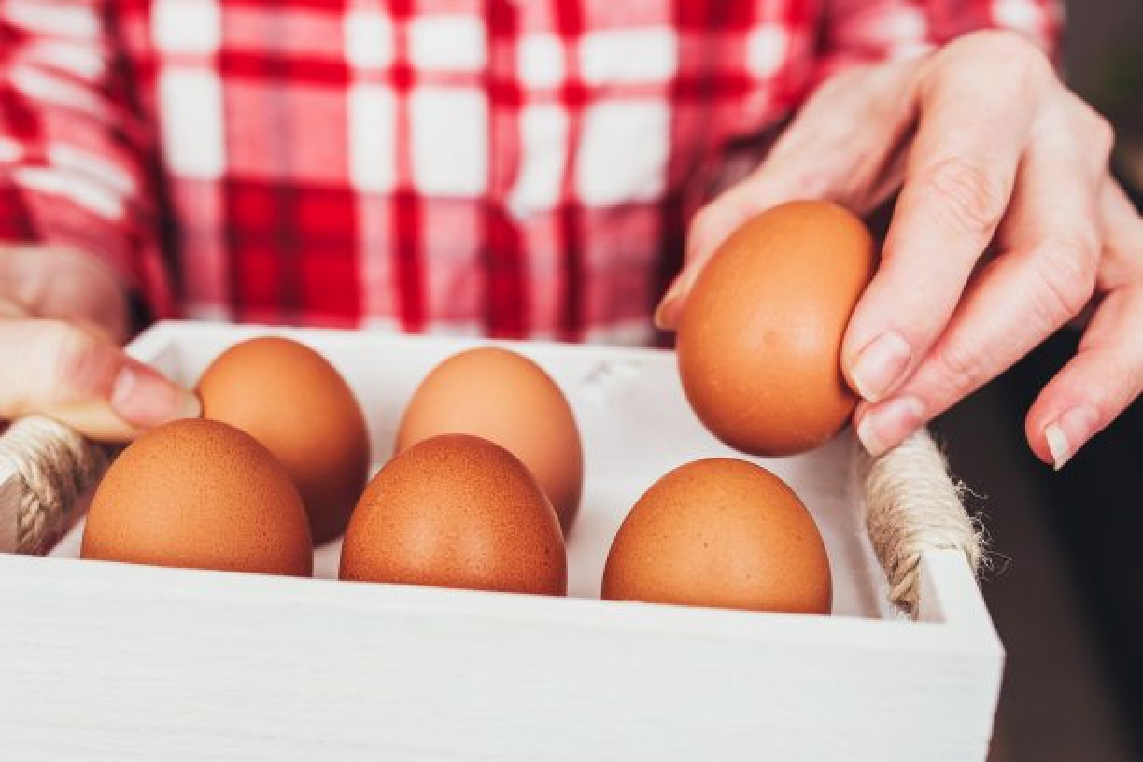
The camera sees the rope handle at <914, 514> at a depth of 330 millimetres.
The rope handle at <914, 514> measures 21 millimetres across.
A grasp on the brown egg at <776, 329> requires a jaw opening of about 36 millimetres.
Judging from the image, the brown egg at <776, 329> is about 58 millimetres long.
